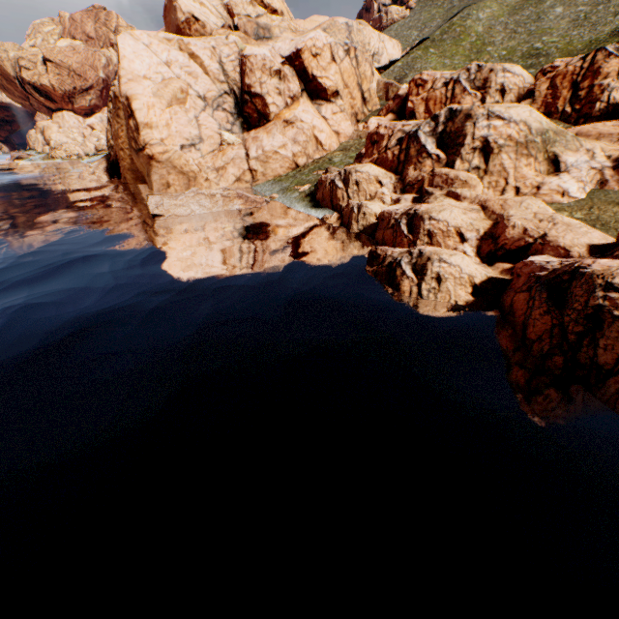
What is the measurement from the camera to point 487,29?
227 ft

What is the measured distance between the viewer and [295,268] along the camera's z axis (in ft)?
68.5

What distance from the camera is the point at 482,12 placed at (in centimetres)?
7269

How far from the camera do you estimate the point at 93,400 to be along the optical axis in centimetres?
1112

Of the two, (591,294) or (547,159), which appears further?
(547,159)

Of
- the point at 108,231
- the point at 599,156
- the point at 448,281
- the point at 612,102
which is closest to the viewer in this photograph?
the point at 448,281

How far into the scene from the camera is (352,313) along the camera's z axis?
15.9 meters

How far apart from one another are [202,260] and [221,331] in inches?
374

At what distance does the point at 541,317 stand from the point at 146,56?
58179 mm

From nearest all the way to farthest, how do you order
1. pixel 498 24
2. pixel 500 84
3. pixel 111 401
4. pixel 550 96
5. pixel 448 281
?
pixel 111 401, pixel 448 281, pixel 550 96, pixel 500 84, pixel 498 24

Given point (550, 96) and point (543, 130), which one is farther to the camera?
point (550, 96)

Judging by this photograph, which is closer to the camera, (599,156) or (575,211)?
(575,211)

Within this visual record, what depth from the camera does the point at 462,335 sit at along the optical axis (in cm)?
1424

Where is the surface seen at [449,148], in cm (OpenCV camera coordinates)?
(1182, -1362, 2617)

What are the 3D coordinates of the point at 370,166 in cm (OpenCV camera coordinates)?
(596, -1384, 3003)

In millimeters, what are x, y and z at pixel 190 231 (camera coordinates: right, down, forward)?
(-10824, -7056, 28047)

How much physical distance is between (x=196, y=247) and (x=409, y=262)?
16.3m

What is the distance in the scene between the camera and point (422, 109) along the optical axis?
1916 inches

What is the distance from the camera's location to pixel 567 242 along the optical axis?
53.2ft

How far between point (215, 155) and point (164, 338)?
145 ft

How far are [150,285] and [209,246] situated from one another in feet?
23.5

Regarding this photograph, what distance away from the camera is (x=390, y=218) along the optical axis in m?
23.5

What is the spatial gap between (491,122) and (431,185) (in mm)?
6213
